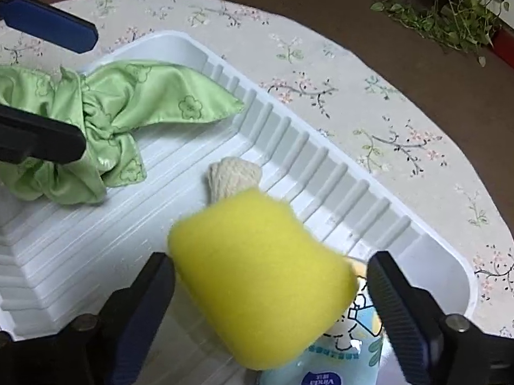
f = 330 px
Operator: need width of the square yellow sponge at pixel (269,287)
Robot: Around 2.0 inches
